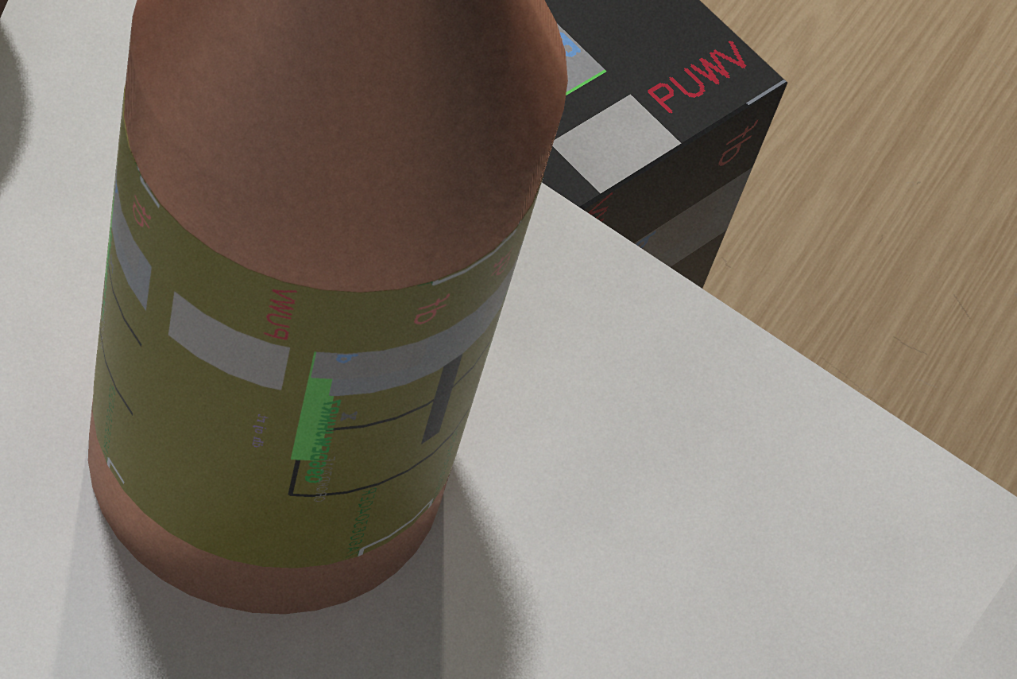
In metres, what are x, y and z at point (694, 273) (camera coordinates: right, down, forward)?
(0.046, -0.016, 0.659)

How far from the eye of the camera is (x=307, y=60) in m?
0.335

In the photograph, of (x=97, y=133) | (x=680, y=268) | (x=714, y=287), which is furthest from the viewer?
(x=714, y=287)

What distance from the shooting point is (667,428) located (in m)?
0.462

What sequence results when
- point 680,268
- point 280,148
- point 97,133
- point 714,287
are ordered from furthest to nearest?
point 714,287 > point 680,268 > point 97,133 > point 280,148

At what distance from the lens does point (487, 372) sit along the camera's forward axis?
462 mm

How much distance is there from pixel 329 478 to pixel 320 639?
42mm

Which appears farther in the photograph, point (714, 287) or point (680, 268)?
point (714, 287)

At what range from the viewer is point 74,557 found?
0.427 m

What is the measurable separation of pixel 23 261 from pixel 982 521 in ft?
0.560

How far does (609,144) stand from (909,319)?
0.922 feet

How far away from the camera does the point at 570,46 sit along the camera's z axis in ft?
1.968

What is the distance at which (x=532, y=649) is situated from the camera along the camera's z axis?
0.433m

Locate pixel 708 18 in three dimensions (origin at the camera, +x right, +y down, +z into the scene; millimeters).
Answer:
(46, -73, 613)

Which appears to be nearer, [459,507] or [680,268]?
[459,507]

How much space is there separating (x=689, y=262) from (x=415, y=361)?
28.1 centimetres

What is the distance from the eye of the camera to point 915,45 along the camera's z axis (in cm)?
91.3

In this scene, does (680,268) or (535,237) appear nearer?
(535,237)

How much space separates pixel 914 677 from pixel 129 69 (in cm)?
17.2

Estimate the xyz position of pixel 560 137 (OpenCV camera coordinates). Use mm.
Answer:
(11, -44, 584)

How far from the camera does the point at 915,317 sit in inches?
33.28

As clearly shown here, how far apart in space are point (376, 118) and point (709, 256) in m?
0.326

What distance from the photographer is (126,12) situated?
1.617 ft
